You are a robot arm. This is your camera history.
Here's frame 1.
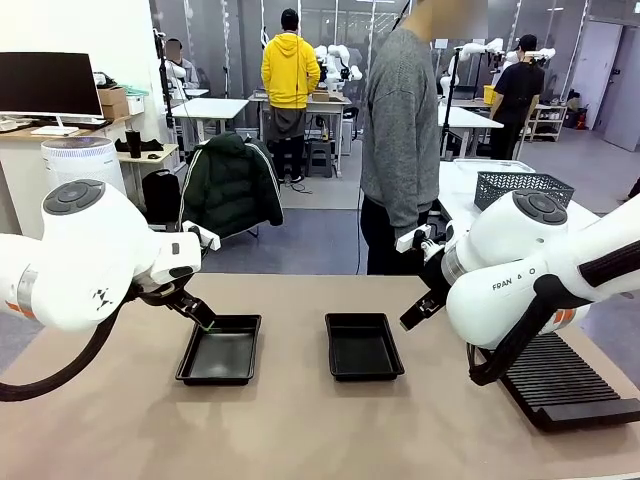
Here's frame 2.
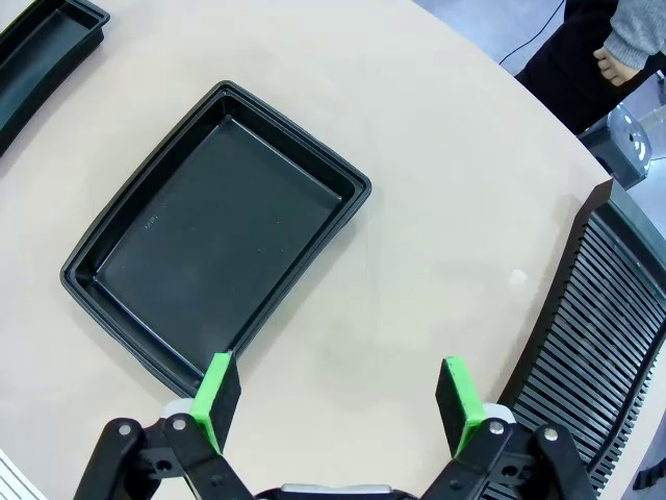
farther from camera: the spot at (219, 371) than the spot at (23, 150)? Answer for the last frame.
No.

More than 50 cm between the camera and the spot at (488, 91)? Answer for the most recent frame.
No.

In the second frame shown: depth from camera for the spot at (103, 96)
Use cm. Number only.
26.2

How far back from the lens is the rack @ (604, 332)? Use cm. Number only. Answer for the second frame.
27.8

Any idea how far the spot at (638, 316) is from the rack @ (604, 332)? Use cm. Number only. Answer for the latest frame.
6.6

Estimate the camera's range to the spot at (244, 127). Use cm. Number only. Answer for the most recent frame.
27.3

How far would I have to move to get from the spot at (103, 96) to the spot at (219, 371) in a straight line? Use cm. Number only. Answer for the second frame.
28.2

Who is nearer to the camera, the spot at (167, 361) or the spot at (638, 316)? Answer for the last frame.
spot at (167, 361)

